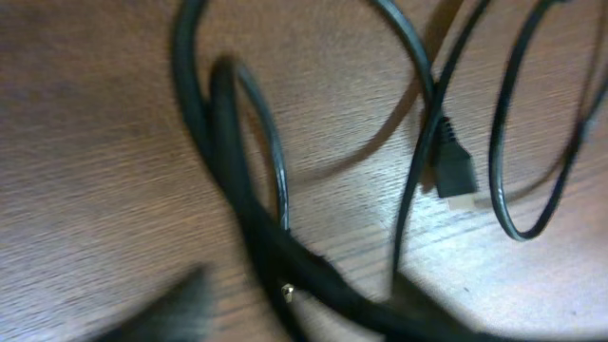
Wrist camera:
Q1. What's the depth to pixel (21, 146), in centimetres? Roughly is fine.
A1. 12 centimetres

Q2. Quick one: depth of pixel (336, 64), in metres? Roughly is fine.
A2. 0.14 metres

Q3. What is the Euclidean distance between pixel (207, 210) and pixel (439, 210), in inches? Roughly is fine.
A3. 5 inches

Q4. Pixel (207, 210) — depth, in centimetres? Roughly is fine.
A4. 15 centimetres

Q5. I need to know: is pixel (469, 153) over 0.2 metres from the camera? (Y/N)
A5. N

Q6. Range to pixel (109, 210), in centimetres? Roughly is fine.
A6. 13 centimetres

